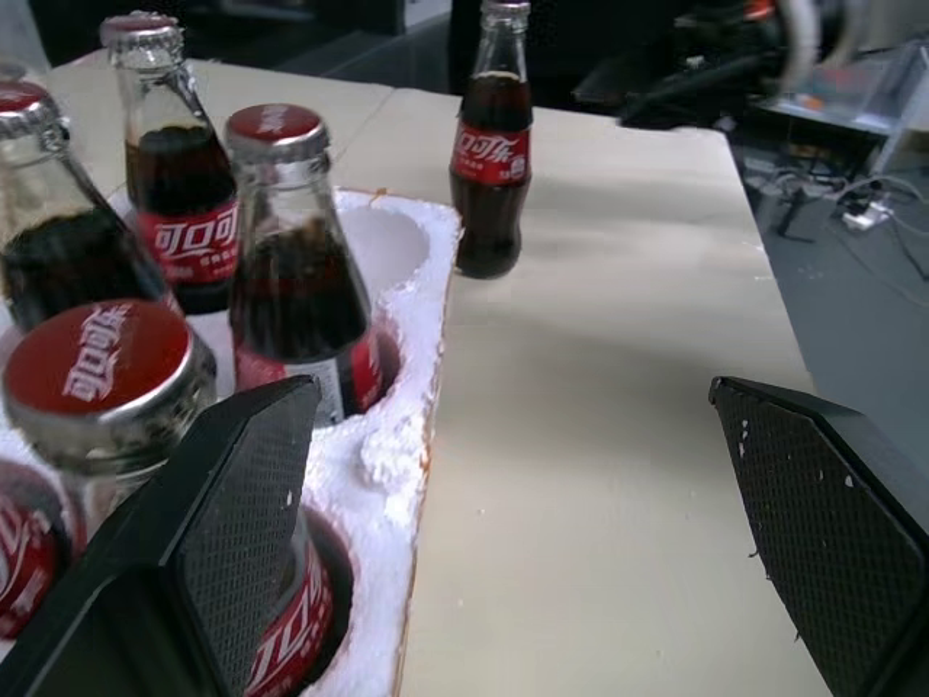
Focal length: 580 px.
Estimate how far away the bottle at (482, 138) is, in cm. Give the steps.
True size: about 4.6 cm
Edges: (457, 138), (529, 140)
Apparent size = sqrt((529 - 457)^2 + (140 - 138)^2) = 72 px
Depth = focal length * true size / apparent size = 580 * 4.6 / 72 = 37.1 cm
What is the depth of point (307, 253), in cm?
17.3
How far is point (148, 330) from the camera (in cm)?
9.5
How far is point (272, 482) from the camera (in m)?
0.08
